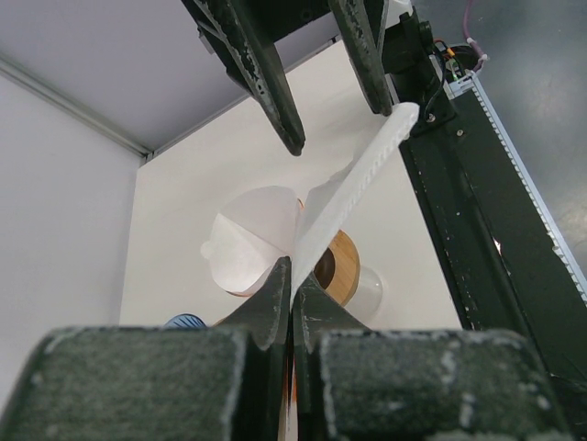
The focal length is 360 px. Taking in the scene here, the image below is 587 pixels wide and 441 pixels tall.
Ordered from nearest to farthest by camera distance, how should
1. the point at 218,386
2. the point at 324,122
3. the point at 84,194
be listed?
1. the point at 218,386
2. the point at 324,122
3. the point at 84,194

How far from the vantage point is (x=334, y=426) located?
3.0 cm

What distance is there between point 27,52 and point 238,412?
105.5cm

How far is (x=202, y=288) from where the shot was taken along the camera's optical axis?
2.336 feet

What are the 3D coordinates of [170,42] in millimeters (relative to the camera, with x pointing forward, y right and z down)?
(823, -293, -417)

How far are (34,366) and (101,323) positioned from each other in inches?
35.34

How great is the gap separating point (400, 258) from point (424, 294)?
0.062 metres

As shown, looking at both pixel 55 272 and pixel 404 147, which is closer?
pixel 404 147

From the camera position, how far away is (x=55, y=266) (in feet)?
2.492

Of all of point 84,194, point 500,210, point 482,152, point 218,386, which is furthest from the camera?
point 84,194

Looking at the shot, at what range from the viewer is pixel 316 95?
74.1 centimetres

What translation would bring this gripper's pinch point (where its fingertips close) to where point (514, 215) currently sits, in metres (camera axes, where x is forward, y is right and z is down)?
(0.304, 0.279, -0.028)

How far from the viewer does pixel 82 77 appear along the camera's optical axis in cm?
87.1

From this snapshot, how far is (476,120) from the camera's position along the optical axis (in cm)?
52.8

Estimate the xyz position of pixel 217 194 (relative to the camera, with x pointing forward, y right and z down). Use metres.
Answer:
(0.794, -0.175, -0.064)

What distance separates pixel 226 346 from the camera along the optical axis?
3.5cm

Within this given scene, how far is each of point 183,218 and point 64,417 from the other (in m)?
0.838

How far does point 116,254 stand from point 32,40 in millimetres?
511

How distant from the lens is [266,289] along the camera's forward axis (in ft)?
0.354

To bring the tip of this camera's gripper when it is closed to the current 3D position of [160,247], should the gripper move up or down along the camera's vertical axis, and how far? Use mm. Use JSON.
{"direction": "down", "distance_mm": 40}

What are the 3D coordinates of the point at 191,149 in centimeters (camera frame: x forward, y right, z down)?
(92.5, -27.3, -19.1)

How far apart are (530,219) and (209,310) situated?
0.541 meters

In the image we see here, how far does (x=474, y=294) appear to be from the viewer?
44.5 centimetres

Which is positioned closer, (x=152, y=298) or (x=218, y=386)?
(x=218, y=386)

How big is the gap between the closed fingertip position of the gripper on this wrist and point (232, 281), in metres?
0.205

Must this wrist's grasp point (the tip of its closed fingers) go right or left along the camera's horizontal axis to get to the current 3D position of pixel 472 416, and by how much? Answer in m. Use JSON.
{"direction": "right", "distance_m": 0.017}

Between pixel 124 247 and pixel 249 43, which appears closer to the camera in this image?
pixel 249 43
